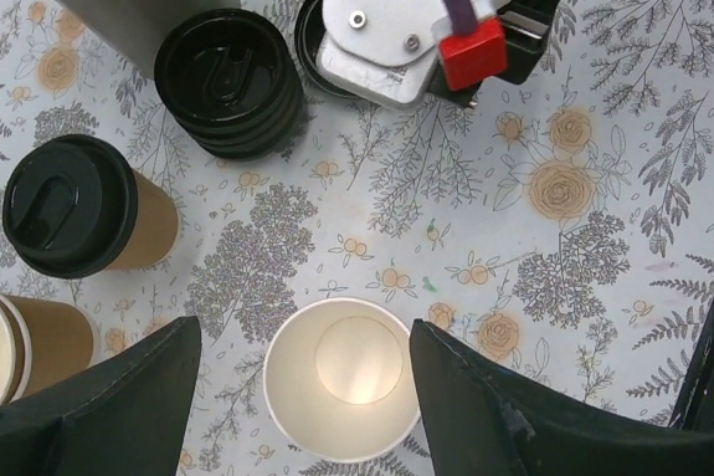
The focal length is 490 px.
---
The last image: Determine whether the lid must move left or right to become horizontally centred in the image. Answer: Right.
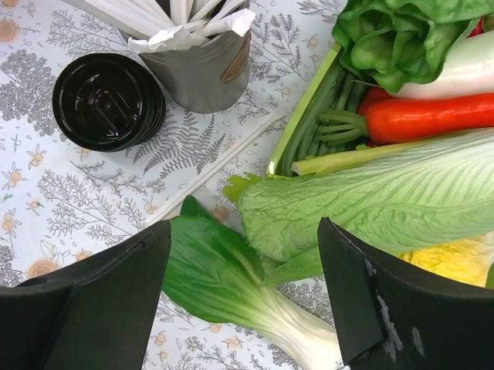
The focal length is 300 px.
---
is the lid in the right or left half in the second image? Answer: Left.
